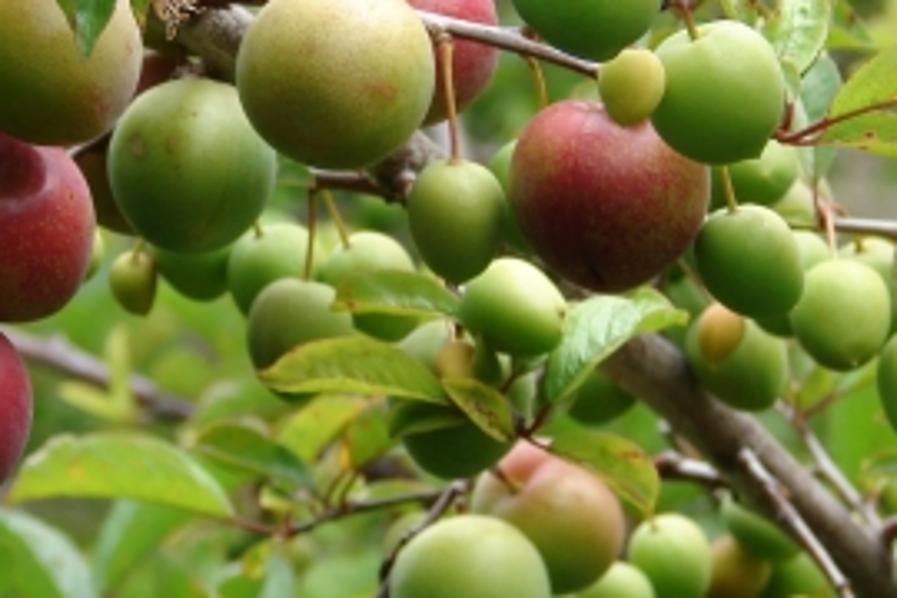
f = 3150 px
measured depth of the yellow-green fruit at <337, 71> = 37.6 centimetres
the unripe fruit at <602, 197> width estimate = 2.5 centimetres
